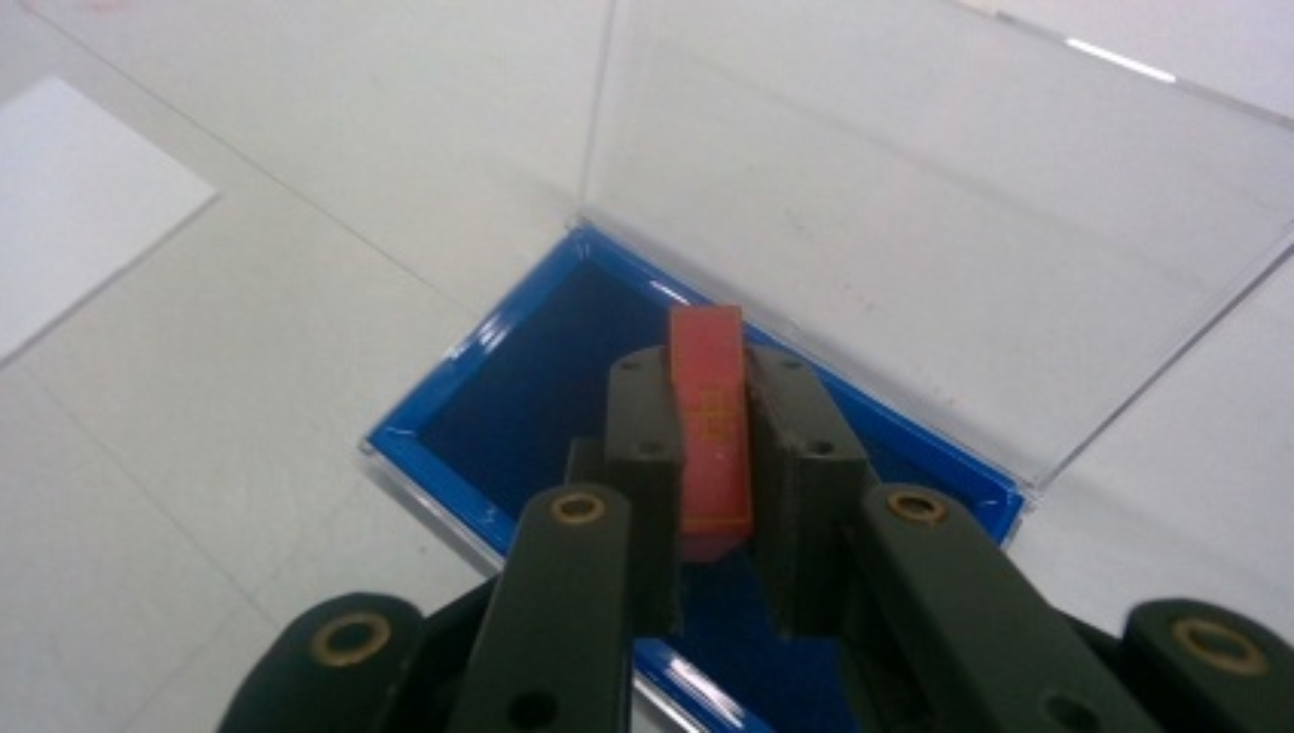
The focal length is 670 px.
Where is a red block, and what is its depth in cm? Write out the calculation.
Position in the image: (706, 352)
Opposite edges: (704, 306), (715, 556)
Apparent span = √((715 − 704)² + (556 − 306)²) = 250 px
Physical span ≈ 3.9 cm
Distance from the camera = focal length × physical span / apparent span = 670 × 3.9 / 250 = 10.5 cm
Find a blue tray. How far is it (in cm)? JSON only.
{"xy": [474, 435], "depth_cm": 16.1}
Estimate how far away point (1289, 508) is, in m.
0.161
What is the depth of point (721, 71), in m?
0.241
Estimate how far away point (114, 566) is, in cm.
16.6
